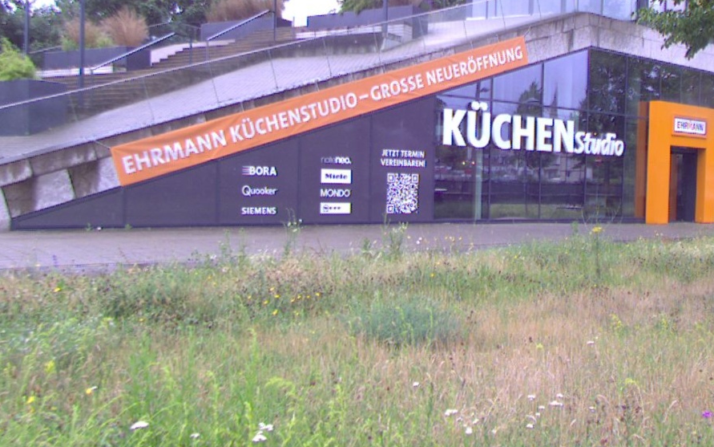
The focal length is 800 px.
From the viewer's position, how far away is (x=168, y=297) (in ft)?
22.4

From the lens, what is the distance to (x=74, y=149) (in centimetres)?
1623

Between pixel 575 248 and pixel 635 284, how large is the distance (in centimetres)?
258

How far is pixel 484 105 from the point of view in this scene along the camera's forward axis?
70.8 feet

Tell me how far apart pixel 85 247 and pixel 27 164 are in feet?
11.5

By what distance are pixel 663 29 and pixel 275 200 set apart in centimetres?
1053

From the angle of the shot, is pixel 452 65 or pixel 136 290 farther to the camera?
pixel 452 65

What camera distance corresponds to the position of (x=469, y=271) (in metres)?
9.01

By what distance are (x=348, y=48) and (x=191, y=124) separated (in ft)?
23.5

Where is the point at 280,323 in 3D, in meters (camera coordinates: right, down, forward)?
(-0.58, 0.73, 6.19)

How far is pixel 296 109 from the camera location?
18716 mm

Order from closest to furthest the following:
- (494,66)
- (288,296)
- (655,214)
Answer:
(288,296)
(494,66)
(655,214)

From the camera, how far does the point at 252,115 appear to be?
714 inches

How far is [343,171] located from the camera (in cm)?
1951

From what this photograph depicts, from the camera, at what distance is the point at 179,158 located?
17342 millimetres

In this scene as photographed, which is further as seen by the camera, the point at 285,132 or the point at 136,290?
the point at 285,132

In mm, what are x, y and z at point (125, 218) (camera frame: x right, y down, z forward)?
(-4690, -102, 16791)

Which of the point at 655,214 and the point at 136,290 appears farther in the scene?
the point at 655,214

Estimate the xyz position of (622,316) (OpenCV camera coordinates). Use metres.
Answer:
(2.53, 0.86, 7.42)

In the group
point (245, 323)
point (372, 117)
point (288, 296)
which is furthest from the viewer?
point (372, 117)

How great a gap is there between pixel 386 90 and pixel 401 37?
3.78m

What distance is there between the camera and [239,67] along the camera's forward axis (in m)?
23.3

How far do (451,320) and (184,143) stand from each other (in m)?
12.1
